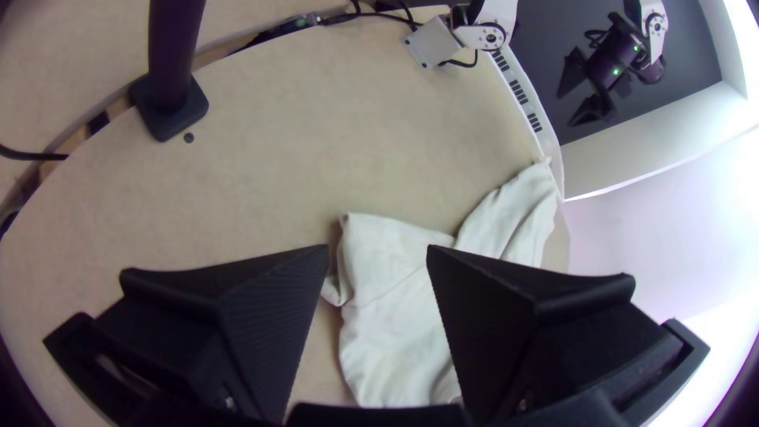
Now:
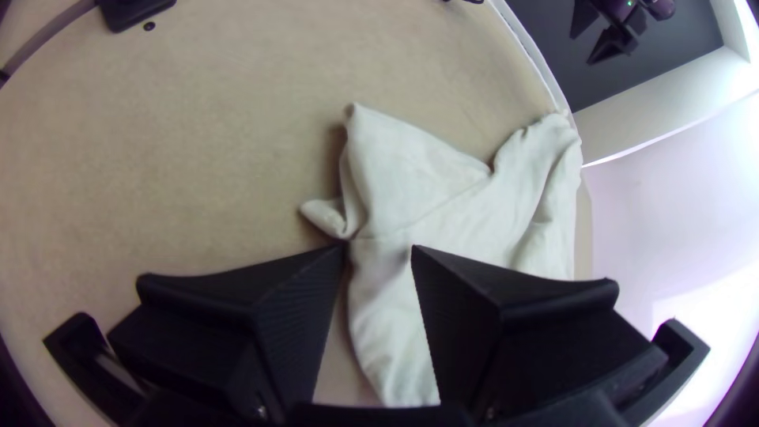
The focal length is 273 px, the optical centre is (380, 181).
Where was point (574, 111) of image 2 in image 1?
[564, 143]
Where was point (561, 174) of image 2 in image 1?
[527, 230]
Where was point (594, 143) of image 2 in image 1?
[580, 178]
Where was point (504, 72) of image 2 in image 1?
[488, 131]
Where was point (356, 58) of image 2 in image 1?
[352, 156]
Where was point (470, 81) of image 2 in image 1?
[451, 154]
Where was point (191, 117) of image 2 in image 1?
[235, 223]
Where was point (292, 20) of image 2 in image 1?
[303, 125]
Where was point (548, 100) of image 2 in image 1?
[532, 145]
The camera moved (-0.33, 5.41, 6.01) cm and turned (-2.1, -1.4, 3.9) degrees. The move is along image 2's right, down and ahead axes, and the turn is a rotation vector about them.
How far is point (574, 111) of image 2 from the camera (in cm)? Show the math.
In image 1: (564, 143)
Lens distortion: too large to triangulate
Depth ≈ 127.8 cm
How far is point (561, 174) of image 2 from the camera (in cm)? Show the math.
In image 1: (527, 230)
Lens distortion: too large to triangulate
Depth ≈ 29.0 cm
